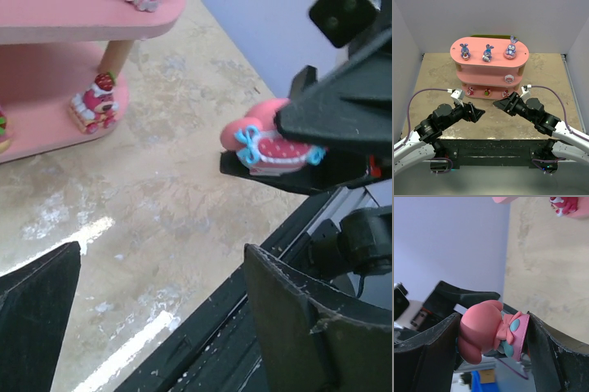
How far does the camera sit from the spot at x=97, y=127? The spot at x=97, y=127 is at a depth of 386mm.
distance from camera to the spot at x=123, y=165? The camera is separated from the spot at x=123, y=165 by 429mm.
how far away is the spot at x=296, y=93 from the camera in this shot The spot at x=296, y=93 has a depth from the camera of 249mm.
Which is more close to camera, the spot at x=322, y=20 or the spot at x=162, y=155? Of the spot at x=322, y=20 and the spot at x=162, y=155, nearest the camera position is the spot at x=322, y=20.
Would you say the spot at x=186, y=313 or the spot at x=231, y=216 is farther from the camera? Between the spot at x=186, y=313 and the spot at x=231, y=216, the object deeper in the scene is the spot at x=231, y=216.
The spot at x=123, y=165 is how far from the spot at x=186, y=313? The spot at x=186, y=313 and the spot at x=123, y=165 are 210mm apart.
